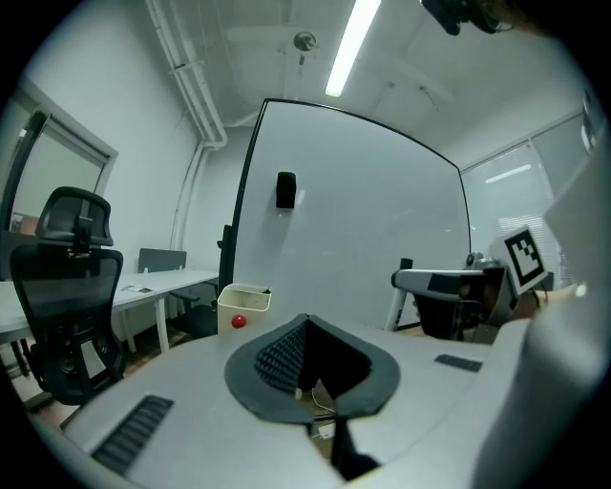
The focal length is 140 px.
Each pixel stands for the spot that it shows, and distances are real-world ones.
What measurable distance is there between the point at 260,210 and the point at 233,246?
0.132m

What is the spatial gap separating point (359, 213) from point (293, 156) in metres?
0.292

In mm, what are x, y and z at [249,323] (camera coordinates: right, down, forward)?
(-122, 176, 286)

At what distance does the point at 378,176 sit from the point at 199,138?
276.1cm

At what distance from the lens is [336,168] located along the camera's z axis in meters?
0.455

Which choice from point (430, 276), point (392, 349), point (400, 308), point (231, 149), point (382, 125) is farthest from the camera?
point (231, 149)

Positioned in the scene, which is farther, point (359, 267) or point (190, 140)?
point (190, 140)

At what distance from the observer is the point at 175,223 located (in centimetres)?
160.7

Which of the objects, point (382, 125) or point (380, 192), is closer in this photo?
point (380, 192)

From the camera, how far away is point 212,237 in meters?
1.882

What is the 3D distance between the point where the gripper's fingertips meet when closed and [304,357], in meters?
0.038

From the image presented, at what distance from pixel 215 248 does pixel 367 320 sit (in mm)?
2089

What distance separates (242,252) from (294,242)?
0.155 metres

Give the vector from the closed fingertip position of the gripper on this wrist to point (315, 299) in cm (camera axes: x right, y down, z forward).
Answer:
(2.4, 11.1, 30.2)

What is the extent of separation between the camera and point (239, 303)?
333 mm

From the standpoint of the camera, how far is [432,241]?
50.3cm

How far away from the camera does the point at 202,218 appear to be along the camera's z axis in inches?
73.80

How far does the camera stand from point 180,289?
938 millimetres

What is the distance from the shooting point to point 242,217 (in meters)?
0.404

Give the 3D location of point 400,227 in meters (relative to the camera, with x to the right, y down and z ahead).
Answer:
(0.355, -0.062, 0.476)

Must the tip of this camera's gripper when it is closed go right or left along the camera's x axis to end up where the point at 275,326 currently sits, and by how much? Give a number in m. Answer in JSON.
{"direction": "left", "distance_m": 0.027}

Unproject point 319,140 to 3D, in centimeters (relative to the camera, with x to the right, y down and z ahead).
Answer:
(5.3, -37.7, 45.7)

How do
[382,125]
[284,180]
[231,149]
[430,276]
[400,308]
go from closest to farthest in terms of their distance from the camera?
[430,276]
[400,308]
[284,180]
[382,125]
[231,149]

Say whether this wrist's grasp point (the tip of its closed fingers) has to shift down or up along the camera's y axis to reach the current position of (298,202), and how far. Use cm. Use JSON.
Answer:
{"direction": "up", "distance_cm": 17.9}

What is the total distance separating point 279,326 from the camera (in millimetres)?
87

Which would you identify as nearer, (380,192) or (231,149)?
(380,192)

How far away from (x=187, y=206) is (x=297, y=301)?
232.4 cm
